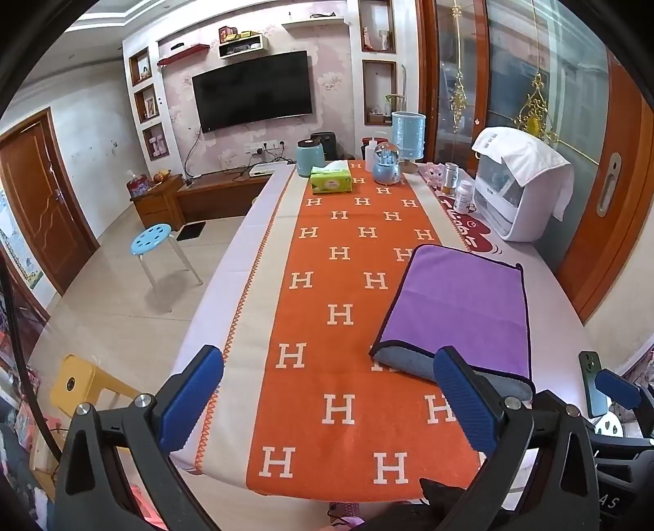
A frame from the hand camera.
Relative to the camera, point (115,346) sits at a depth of 4 ft.
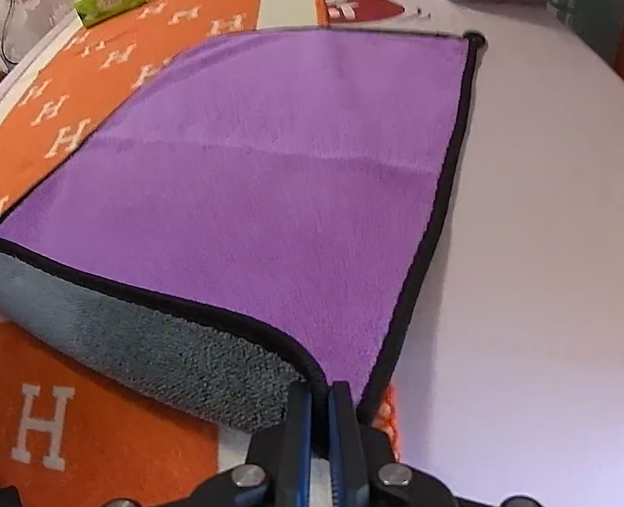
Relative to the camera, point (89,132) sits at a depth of 1 ft.
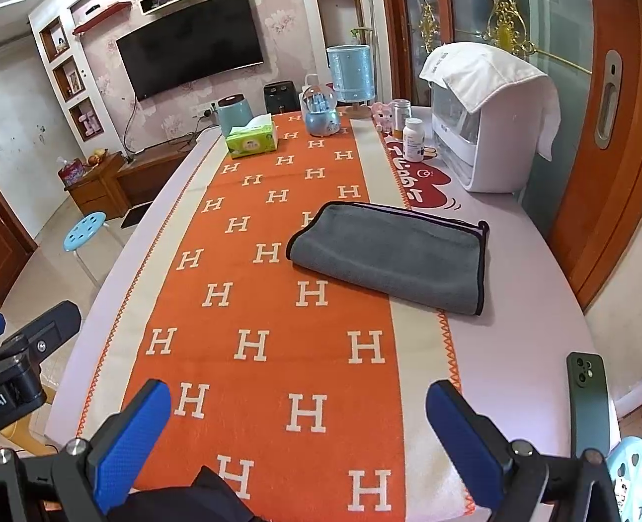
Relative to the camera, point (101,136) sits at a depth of 7 ft.
